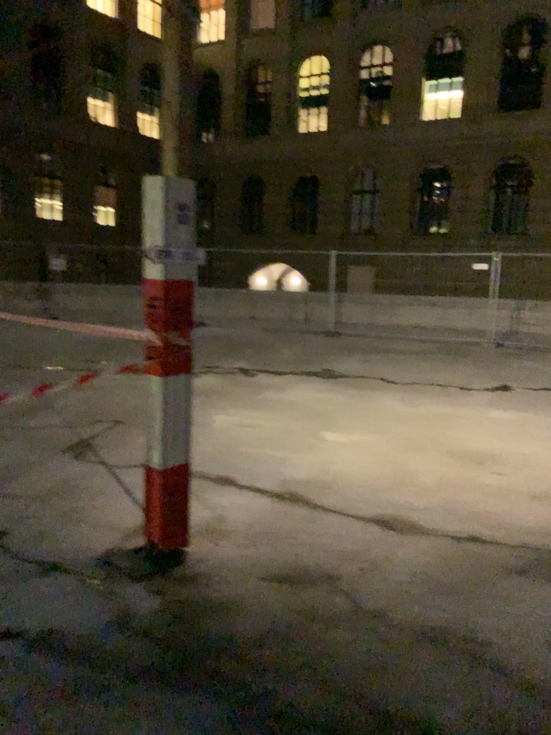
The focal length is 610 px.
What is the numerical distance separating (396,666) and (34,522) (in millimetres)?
2416

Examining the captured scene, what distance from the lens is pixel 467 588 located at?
10.2 feet

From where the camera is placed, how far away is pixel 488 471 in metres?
4.75

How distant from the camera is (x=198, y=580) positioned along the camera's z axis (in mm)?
3133

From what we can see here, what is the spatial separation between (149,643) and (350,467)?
255 cm

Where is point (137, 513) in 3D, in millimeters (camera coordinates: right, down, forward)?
(-865, 978, 3895)

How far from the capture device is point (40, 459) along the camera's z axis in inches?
195

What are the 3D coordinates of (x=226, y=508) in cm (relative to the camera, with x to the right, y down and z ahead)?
(-32, 99, 411)

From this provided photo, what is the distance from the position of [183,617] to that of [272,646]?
452mm

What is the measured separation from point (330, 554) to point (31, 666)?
166 centimetres

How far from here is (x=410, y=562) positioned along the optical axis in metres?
3.40

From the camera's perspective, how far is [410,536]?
3754 millimetres

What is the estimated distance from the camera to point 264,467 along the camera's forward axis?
16.0 ft

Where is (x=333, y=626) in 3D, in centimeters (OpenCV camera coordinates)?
(26, 119, 274)

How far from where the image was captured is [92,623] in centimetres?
272

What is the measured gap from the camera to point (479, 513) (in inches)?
160

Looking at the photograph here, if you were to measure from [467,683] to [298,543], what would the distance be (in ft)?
4.61
